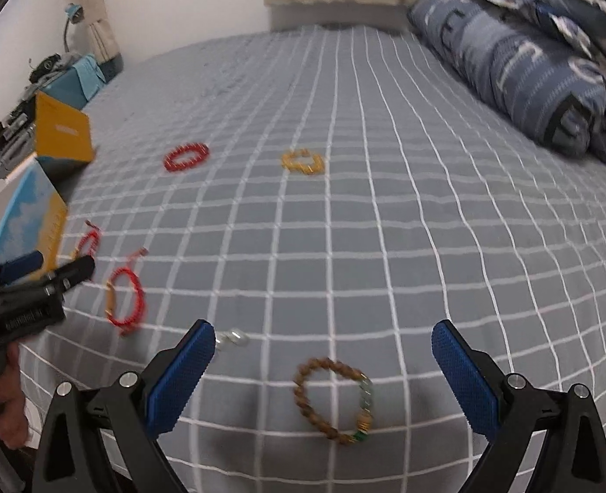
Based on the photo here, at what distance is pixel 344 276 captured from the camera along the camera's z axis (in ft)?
0.74

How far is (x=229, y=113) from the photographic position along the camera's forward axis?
1.571 feet

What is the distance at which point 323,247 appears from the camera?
0.804 feet

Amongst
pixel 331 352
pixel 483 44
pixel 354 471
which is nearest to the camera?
pixel 354 471

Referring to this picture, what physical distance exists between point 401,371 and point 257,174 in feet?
0.88

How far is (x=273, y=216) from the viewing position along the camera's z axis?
0.900ft

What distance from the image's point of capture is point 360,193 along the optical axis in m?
0.28

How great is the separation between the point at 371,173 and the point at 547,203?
0.817ft

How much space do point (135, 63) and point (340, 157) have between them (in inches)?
56.18

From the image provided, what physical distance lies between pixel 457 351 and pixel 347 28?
118.3 cm

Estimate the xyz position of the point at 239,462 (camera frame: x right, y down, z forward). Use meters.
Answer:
(-0.047, 0.146, 0.137)

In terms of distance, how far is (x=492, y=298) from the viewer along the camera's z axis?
19.3cm

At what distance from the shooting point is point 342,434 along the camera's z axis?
5.65 inches

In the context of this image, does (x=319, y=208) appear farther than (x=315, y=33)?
No

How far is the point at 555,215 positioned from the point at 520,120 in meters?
0.29

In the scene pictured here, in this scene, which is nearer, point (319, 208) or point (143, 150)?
point (319, 208)

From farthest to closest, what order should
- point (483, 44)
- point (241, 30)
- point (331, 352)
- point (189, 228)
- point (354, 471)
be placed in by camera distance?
1. point (241, 30)
2. point (483, 44)
3. point (189, 228)
4. point (331, 352)
5. point (354, 471)

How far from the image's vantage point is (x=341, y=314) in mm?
205

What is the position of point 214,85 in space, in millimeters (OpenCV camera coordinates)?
(-258, -449, 630)

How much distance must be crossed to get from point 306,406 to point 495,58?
697 mm

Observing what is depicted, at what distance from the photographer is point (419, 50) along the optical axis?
70.6 cm

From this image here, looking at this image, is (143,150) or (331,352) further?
(143,150)

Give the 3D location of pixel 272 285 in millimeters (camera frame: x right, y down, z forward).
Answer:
(-26, 33, 225)
